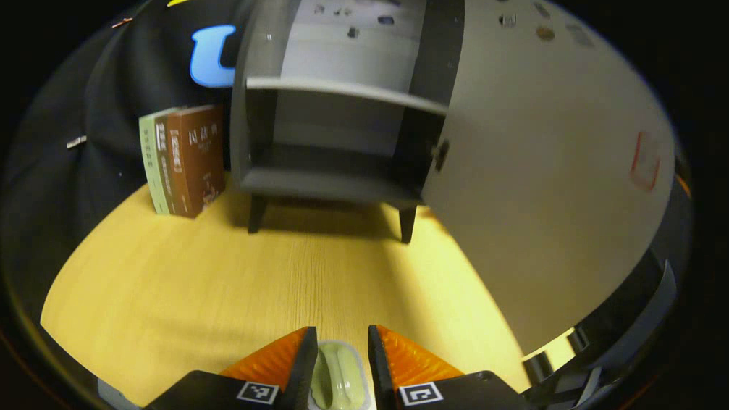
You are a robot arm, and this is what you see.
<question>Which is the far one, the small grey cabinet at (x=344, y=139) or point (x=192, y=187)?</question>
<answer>The small grey cabinet at (x=344, y=139).</answer>
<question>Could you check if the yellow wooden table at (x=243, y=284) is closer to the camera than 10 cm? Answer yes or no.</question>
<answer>No.</answer>
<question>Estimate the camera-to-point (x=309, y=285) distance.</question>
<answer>About 22.4 cm.</answer>
